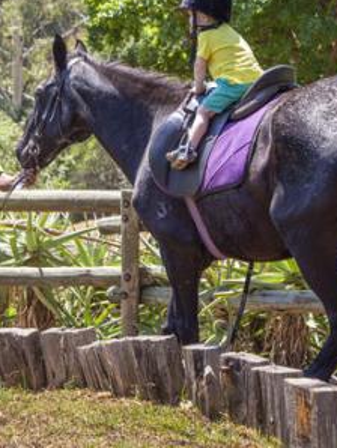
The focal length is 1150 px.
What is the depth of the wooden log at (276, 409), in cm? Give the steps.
Edge pixels: (280, 365), (266, 434)
Actual size ≈ 30.9 cm
Size in pixels = sqrt((280 - 266)^2 + (434 - 365)^2) = 70 px
Distance from the camera = focal length * actual size / size in pixels = 1150 * 30.9 / 70 = 507.6 cm
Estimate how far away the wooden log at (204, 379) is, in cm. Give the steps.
Edge pixels: (205, 344), (205, 415)
Actual size ≈ 34.5 cm
Size in pixels = 415 - 344 = 71 px
Distance from the camera = focal length * actual size / size in pixels = 1150 * 34.5 / 71 = 558.8 cm
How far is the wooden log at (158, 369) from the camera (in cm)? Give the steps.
Edge pixels: (156, 335), (156, 402)
Actual size ≈ 34.0 cm
Size in pixels = 402 - 335 = 67 px
Distance from the camera = focal length * actual size / size in pixels = 1150 * 34.0 / 67 = 583.6 cm
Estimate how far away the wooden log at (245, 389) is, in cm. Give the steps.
Edge pixels: (245, 352), (245, 424)
Actual size ≈ 33.7 cm
Size in pixels = 424 - 352 = 72 px
Distance from the camera = focal length * actual size / size in pixels = 1150 * 33.7 / 72 = 538.3 cm
